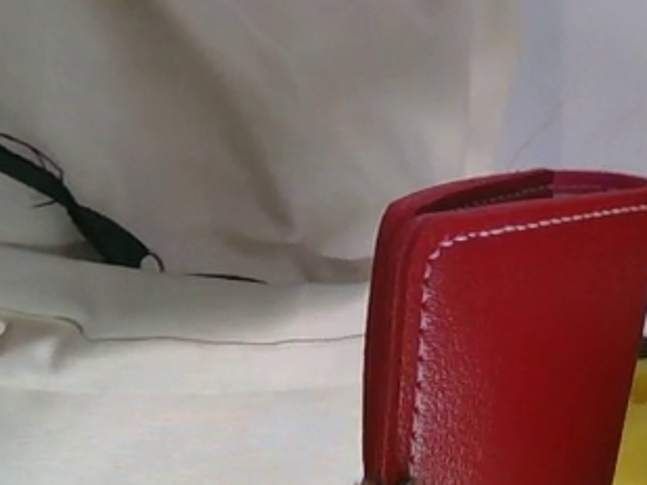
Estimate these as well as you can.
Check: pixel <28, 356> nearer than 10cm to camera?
no
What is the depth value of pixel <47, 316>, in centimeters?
The camera is 19.7cm from pixel <47, 316>.
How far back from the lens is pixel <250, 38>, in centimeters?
Looks like 23.4cm.
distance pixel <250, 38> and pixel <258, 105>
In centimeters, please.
roughly 1.9cm
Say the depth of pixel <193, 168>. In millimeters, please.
Depth: 232mm.
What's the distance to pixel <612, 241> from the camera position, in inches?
I'd estimate 4.6in.
